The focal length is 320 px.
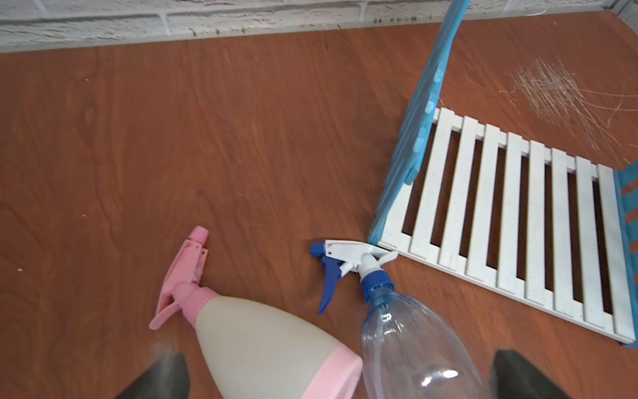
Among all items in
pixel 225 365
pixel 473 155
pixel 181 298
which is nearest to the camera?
pixel 225 365

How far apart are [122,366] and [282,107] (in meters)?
0.307

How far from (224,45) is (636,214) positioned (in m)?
0.597

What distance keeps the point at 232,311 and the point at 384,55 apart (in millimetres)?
406

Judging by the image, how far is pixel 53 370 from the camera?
295mm

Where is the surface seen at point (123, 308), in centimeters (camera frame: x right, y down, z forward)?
(-17.7, 9.2, 31.9)

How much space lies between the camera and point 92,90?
1.399 ft

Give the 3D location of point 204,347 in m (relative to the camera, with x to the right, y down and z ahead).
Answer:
(-0.089, 0.108, 0.271)

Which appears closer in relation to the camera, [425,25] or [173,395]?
[173,395]

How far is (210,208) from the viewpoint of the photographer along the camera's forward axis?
1.203 ft

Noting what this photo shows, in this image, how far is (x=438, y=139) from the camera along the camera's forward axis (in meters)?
0.414

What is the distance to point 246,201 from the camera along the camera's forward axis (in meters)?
0.373

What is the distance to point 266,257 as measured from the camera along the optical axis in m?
0.347

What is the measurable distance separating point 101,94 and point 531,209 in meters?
0.550

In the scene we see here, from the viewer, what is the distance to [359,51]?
49.5 cm

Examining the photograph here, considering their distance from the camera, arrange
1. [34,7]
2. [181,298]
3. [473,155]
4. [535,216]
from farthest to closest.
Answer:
[34,7], [473,155], [535,216], [181,298]

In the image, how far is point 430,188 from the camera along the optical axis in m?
0.380

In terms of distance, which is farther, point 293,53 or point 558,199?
point 293,53

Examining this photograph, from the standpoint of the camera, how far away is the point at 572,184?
404mm

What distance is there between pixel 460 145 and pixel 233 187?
289 millimetres

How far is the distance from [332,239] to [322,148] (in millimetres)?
113

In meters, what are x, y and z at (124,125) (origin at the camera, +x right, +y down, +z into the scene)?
(-0.232, -0.085, 0.406)

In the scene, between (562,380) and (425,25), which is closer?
(562,380)
